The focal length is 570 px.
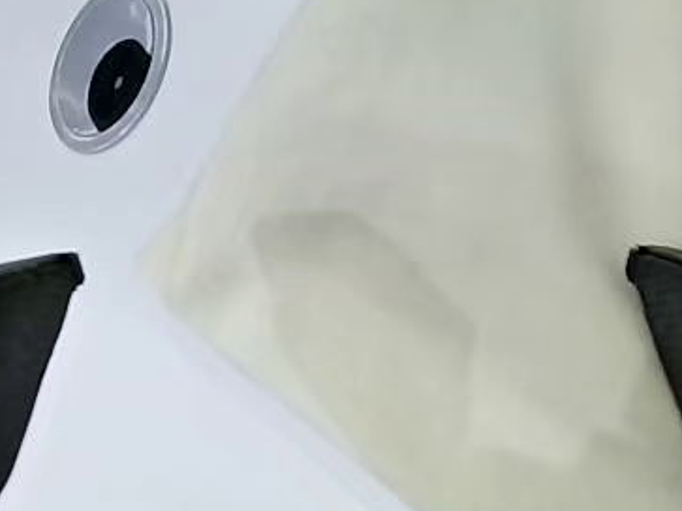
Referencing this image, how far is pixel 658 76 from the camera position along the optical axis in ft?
0.321

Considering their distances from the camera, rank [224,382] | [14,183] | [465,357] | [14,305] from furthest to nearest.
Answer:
[14,183] > [224,382] > [465,357] > [14,305]

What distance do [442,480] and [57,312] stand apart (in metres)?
0.077

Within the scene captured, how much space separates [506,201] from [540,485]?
5.4 centimetres

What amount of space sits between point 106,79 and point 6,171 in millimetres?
66

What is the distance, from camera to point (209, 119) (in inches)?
6.98

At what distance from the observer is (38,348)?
0.094 metres

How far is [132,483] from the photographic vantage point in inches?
6.88

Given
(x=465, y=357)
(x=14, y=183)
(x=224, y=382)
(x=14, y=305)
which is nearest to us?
(x=14, y=305)

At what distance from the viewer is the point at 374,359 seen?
127 millimetres

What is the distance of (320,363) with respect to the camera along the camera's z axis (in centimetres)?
13.8

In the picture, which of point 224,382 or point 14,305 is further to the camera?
point 224,382

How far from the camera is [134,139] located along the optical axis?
7.94 inches

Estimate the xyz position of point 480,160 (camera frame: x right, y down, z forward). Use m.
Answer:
(0.029, -0.020, 0.117)

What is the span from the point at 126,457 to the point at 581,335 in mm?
141

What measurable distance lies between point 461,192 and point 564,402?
4.7 cm

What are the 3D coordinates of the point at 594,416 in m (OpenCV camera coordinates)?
(0.044, 0.028, 0.095)

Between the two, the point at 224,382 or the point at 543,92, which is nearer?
the point at 543,92

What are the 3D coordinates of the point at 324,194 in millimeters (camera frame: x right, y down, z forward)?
(-4, -15, 143)

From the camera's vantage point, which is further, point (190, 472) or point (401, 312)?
point (190, 472)

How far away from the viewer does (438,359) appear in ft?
0.380

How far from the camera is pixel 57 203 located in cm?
22.7
